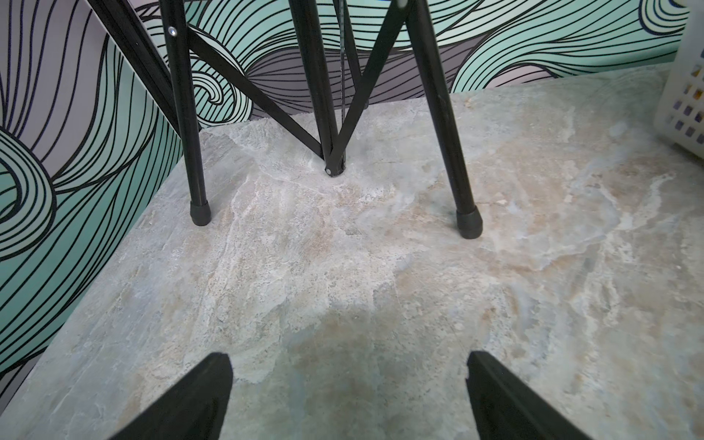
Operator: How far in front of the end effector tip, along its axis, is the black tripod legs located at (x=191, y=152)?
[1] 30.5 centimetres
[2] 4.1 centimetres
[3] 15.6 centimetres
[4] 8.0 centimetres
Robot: [3]
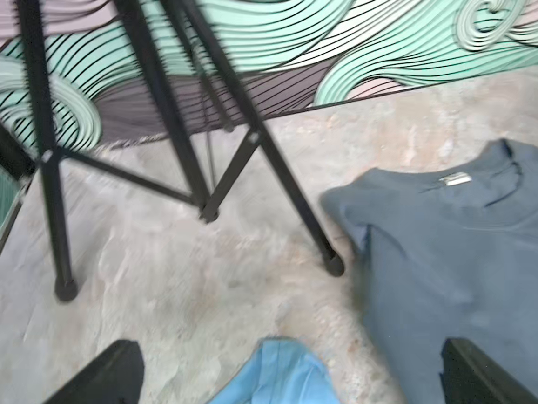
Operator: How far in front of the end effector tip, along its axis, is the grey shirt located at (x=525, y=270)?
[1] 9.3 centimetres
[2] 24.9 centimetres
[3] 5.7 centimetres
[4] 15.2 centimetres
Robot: [4]
